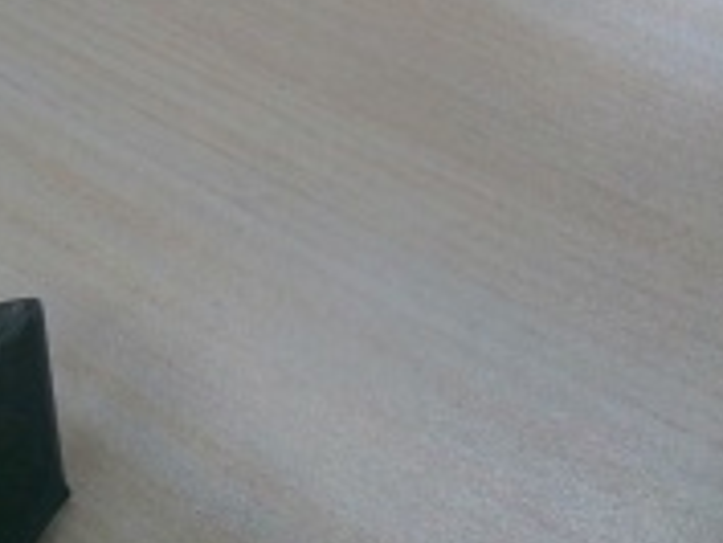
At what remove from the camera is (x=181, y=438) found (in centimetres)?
10.4

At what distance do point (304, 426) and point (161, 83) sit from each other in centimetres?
5.5

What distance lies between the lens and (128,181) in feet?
0.40

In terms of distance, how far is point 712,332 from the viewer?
109 mm

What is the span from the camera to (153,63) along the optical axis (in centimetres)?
12.9

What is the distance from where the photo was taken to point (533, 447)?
103mm

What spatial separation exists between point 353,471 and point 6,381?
4.2 centimetres

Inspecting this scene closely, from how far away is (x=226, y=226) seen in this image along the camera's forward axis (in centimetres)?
11.7

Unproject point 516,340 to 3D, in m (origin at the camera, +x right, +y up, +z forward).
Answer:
(0.019, -0.009, 0.109)

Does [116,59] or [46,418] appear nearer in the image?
[46,418]

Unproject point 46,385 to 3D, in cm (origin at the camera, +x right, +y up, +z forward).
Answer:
(-2.9, -1.1, 8.3)

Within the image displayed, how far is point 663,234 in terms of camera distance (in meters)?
0.12

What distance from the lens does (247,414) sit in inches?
4.16

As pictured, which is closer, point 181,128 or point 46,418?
point 46,418

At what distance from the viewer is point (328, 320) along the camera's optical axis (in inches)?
4.36

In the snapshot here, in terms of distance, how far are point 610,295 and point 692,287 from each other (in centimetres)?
1.1

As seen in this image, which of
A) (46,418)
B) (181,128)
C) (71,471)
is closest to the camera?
(46,418)

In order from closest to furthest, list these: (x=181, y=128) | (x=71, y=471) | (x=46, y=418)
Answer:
(x=46, y=418) → (x=71, y=471) → (x=181, y=128)

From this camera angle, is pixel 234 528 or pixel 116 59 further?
pixel 116 59

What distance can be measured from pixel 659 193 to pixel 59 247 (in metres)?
0.08

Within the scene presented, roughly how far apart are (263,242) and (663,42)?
6.6cm

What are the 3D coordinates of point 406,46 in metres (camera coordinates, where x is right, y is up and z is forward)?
(0.007, 0.033, 0.130)
